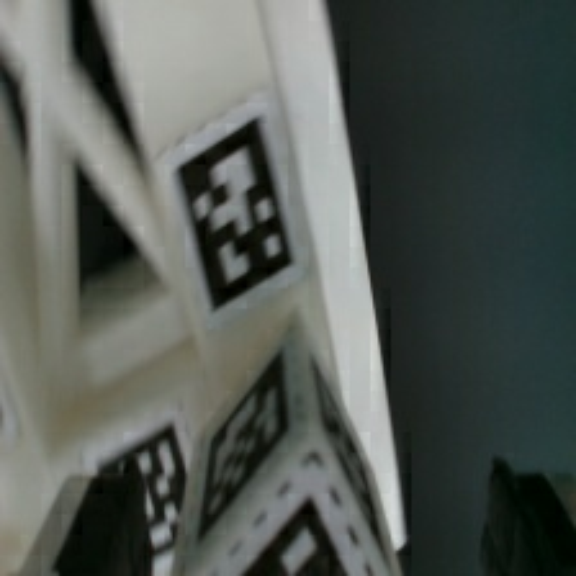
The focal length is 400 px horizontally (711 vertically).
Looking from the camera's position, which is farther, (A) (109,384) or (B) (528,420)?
(B) (528,420)

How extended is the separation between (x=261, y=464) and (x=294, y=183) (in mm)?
36

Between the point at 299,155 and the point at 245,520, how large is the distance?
0.102 meters

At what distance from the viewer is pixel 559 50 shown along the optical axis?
0.609 ft

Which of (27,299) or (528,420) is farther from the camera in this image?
(528,420)

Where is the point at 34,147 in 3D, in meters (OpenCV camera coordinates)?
(-0.057, -0.017, 0.091)

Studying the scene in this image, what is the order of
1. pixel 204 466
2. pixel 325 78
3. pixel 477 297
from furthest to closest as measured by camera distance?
pixel 477 297 > pixel 325 78 > pixel 204 466

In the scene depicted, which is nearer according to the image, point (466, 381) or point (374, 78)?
point (374, 78)

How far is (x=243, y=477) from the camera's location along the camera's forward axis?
7.2cm

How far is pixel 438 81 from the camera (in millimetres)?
184

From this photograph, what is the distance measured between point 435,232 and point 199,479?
0.491 feet

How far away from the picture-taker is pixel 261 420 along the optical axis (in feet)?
0.257

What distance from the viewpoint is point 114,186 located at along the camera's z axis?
3.68 inches

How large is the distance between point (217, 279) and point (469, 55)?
0.475 ft

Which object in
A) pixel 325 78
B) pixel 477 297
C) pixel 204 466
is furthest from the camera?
pixel 477 297

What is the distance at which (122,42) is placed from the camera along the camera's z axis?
81 mm

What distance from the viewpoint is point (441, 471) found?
8.86 inches

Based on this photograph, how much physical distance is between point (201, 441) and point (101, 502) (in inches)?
0.99

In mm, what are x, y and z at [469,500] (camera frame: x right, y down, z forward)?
(100, 69, 230)

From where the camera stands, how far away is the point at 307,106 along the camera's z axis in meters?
0.152

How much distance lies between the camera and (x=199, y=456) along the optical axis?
90mm

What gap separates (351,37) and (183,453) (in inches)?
4.99

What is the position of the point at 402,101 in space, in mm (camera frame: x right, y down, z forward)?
(50, -46, 185)
